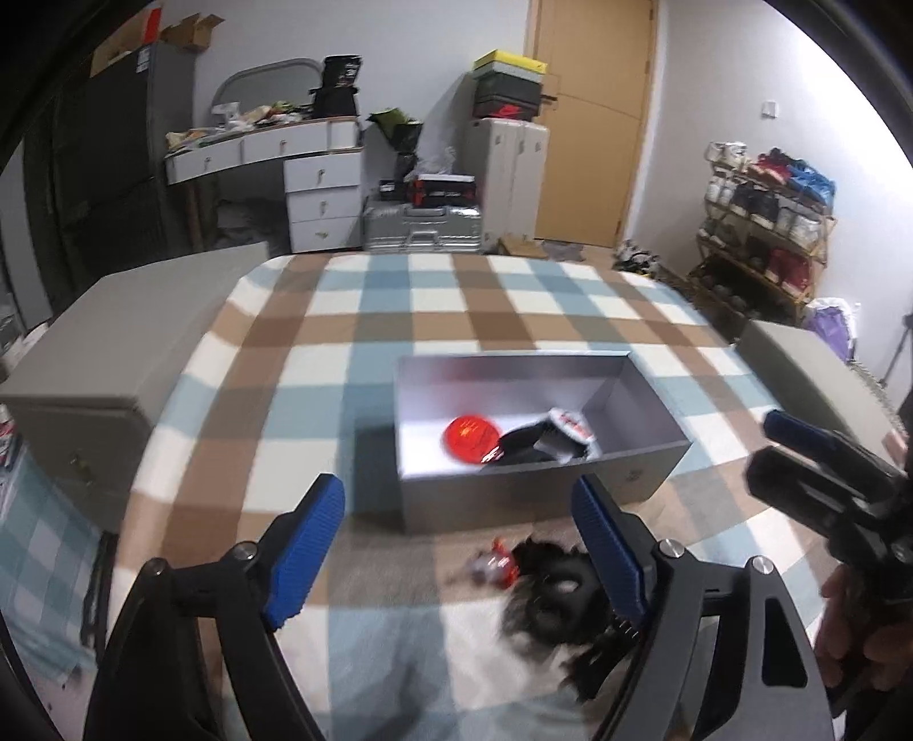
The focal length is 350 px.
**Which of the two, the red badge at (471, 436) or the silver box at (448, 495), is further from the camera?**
The red badge.

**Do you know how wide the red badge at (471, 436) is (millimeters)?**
35 millimeters.

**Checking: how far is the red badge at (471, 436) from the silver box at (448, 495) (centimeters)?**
8.6 centimeters.

